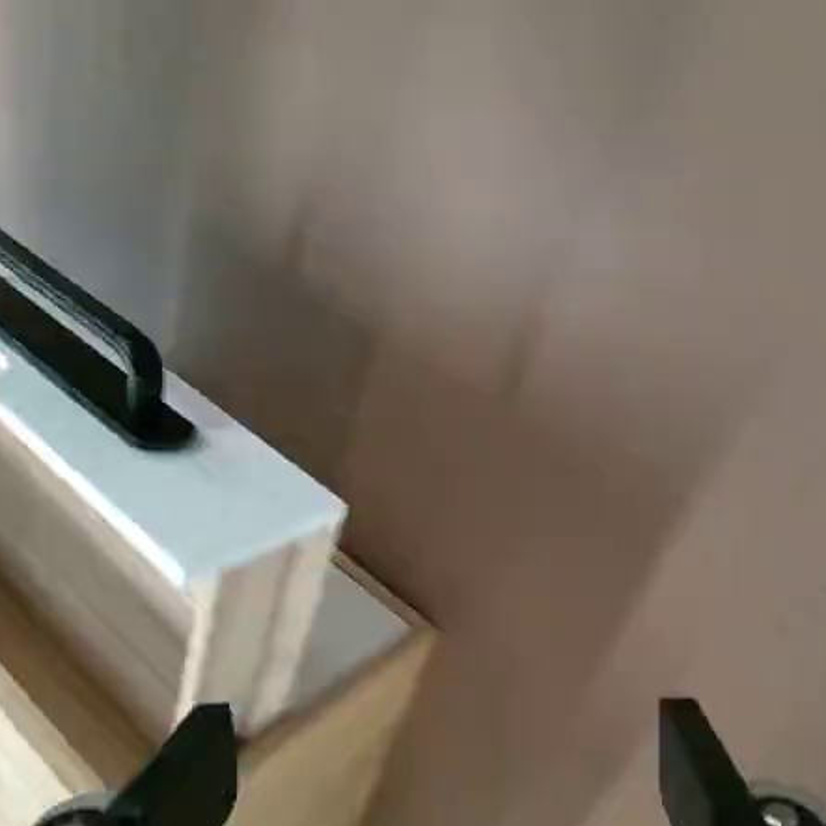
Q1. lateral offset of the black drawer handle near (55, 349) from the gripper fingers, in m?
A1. Left 0.19 meters.

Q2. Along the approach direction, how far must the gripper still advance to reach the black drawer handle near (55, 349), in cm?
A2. Approx. 17 centimeters.

